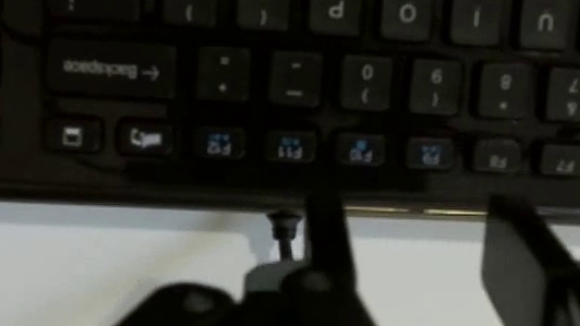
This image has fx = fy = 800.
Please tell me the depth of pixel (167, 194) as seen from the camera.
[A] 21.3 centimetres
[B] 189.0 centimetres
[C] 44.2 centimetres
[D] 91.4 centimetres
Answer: A
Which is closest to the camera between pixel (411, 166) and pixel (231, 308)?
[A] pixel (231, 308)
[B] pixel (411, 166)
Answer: A
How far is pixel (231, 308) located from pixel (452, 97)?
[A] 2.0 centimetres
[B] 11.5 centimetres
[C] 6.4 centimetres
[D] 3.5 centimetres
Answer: B
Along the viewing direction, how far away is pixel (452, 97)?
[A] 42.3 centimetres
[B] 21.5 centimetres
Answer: B
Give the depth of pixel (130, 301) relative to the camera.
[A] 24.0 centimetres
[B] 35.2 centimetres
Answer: A
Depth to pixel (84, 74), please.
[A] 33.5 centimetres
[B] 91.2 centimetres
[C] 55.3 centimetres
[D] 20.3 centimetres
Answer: D
